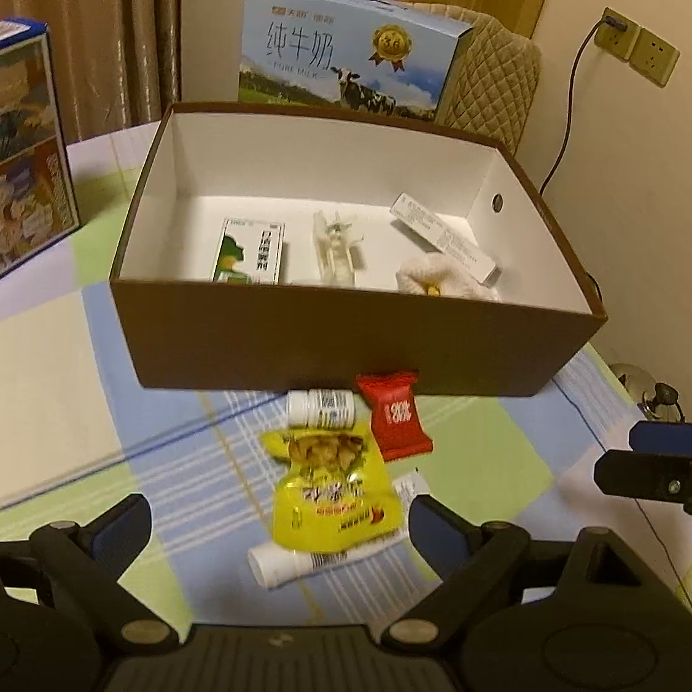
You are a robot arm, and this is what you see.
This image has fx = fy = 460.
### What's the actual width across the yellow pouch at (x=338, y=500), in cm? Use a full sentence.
The physical width of the yellow pouch at (x=338, y=500) comes out to 7.4 centimetres.

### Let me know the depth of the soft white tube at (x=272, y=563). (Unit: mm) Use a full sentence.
The distance from the camera to the soft white tube at (x=272, y=563) is 257 millimetres.

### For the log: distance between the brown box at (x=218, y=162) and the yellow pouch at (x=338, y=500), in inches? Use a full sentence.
A straight line from the brown box at (x=218, y=162) to the yellow pouch at (x=338, y=500) would be 13.7 inches long.

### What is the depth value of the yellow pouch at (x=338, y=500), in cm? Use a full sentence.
Along the camera's viewing axis, the yellow pouch at (x=338, y=500) is 28.3 centimetres out.

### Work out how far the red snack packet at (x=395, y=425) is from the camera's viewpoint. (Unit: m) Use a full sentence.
Looking through the camera, the red snack packet at (x=395, y=425) is about 0.322 metres away.

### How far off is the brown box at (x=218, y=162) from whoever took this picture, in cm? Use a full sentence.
From where the picture was taken, the brown box at (x=218, y=162) is about 42.5 centimetres away.

